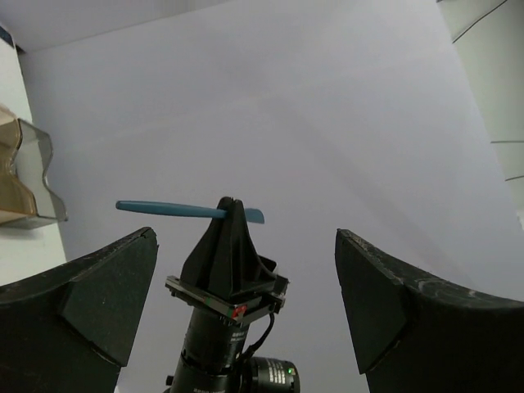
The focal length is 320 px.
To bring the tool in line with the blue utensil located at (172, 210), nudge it left.
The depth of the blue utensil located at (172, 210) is 213 mm.
